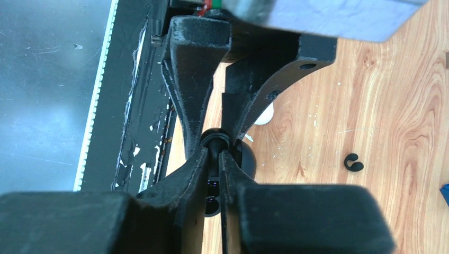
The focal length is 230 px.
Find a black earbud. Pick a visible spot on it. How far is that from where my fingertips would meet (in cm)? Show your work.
Where the fingertips would meet: at (213, 153), depth ≈ 14.9 cm
Black earbud: at (356, 166), depth ≈ 32.7 cm
Ahead = object depth − fingertip depth = 32.7 − 14.9 = 17.8 cm
Right of the fingertips ≈ 20.0 cm
Down from the fingertips ≈ 4.2 cm
Straight-line distance = √(ahead² + right² + down²) = √(17.8² + 20.0² + 4.2²) = 27.1 cm
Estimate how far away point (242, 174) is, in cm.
9.7
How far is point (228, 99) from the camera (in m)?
0.171
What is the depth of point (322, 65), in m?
0.101
